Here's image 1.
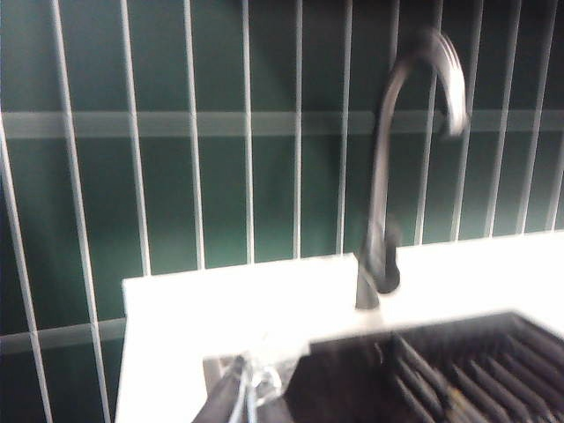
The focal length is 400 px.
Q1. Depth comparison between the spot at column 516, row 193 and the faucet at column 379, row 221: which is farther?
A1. spot at column 516, row 193

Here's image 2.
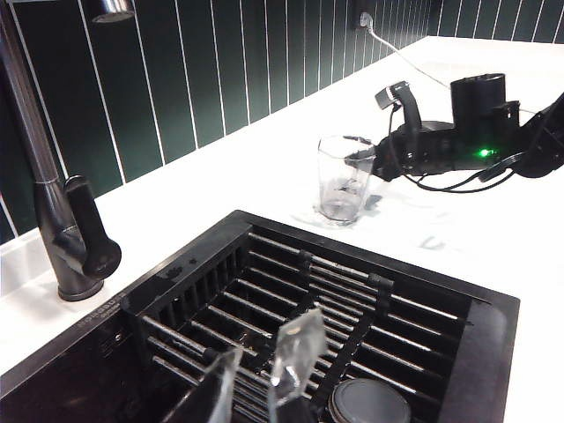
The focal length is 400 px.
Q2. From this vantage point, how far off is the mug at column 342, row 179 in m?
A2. 0.542

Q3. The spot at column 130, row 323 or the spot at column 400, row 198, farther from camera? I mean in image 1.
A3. spot at column 400, row 198

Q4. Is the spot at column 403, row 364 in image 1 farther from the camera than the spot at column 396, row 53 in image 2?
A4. No

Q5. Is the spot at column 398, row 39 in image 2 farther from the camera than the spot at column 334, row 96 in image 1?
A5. Yes

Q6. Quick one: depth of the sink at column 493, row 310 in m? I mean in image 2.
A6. 0.430

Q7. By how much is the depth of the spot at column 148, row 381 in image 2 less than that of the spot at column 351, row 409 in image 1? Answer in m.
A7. 0.075

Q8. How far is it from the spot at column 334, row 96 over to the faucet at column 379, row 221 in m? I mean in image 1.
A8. 0.198

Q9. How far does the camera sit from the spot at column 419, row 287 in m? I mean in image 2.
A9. 0.476

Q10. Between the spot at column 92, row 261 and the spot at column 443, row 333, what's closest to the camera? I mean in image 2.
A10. spot at column 92, row 261

